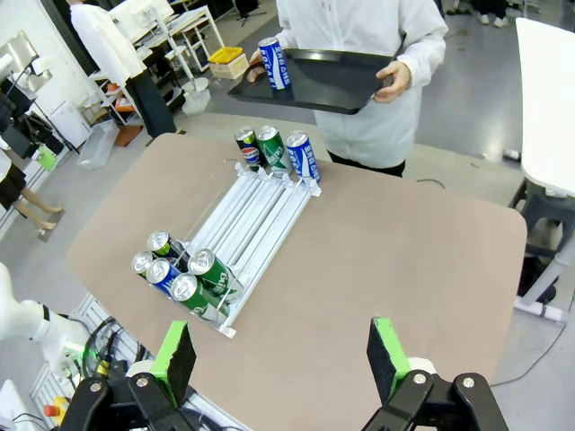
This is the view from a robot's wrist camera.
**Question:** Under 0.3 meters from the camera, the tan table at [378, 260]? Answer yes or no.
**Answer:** No.

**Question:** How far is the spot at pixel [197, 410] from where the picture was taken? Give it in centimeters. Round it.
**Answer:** Approximately 67 centimeters.

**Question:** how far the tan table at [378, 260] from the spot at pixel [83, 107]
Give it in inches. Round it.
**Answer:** Approximately 162 inches.

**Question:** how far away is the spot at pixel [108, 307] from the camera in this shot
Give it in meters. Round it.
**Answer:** Approximately 0.73 meters.

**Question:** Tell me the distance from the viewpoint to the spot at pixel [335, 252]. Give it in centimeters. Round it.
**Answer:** Approximately 64 centimeters.

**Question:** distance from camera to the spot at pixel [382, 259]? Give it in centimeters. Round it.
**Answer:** Approximately 61 centimeters.

